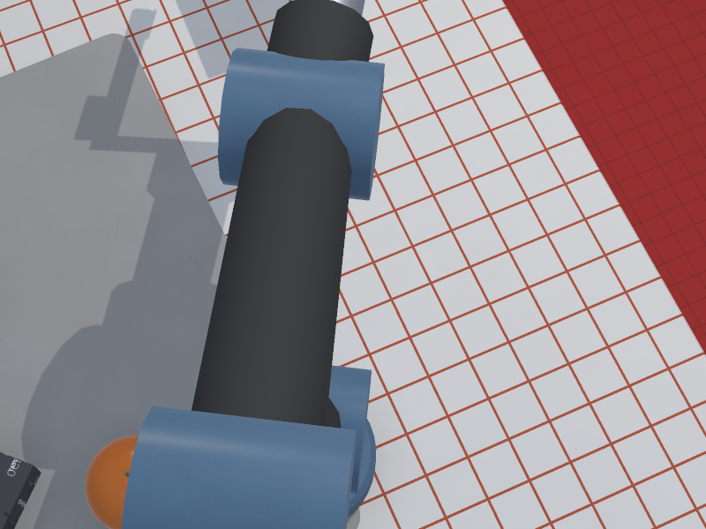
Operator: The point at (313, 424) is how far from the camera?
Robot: 55.7 centimeters.
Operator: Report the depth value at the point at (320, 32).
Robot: 73.9 centimeters.
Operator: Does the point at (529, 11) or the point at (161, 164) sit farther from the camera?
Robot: The point at (529, 11).
